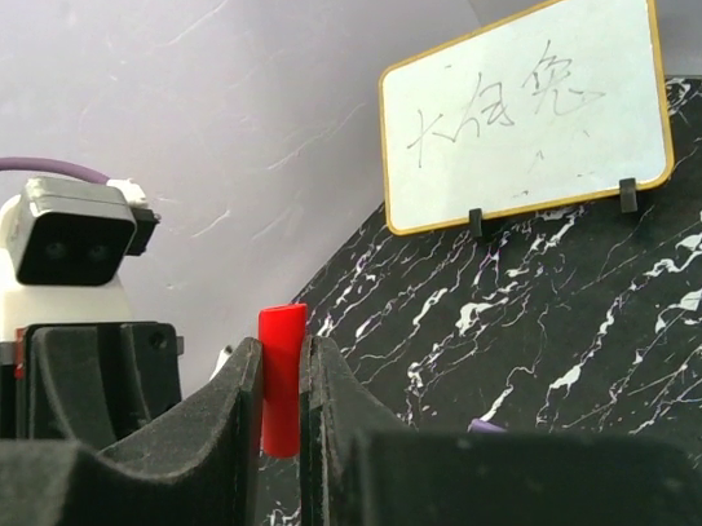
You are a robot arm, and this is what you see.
camera to the point at 166,339 distance pls
Options: 0.158 m | 0.239 m
0.239 m
What's the depth of the point at 533,110 in this frame?
Options: 0.581 m | 0.248 m | 0.379 m
0.581 m
What is the direct line distance between the point at 179,433 and the point at 193,54?
Options: 0.628 m | 0.395 m
0.628 m
How far from the camera would you say the point at 70,239 is?
Options: 0.106 m | 0.220 m | 0.457 m
0.220 m
Distance of the point at 70,239 relative to the point at 490,94?
Options: 0.239 m | 0.499 m
0.499 m
Roughly how far is the point at 3,244 from the point at 533,110 in the actual scene?
Options: 0.504 m | 0.295 m
0.504 m
